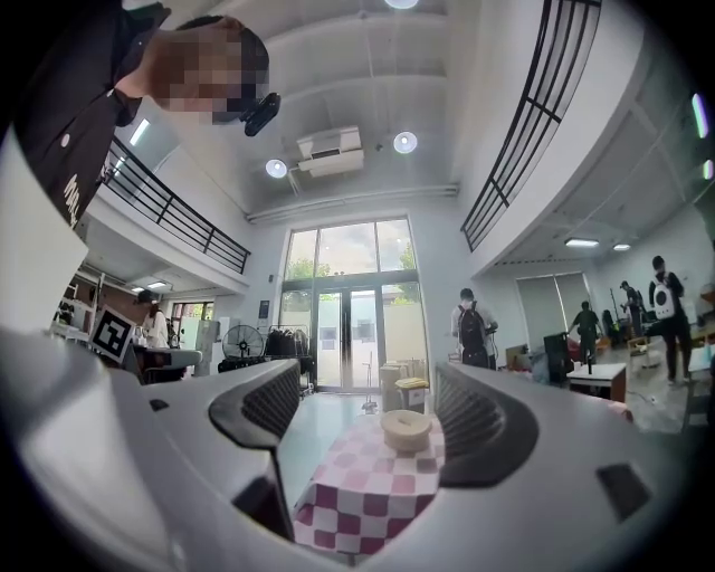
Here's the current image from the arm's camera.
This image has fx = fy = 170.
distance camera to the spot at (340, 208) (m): 4.6
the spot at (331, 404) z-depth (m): 2.6
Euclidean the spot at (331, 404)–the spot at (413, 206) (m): 5.0
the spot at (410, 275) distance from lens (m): 3.9
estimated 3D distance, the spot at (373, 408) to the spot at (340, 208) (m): 4.8
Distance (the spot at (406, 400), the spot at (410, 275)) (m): 2.6
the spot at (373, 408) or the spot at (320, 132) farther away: spot at (320, 132)
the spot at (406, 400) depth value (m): 2.0
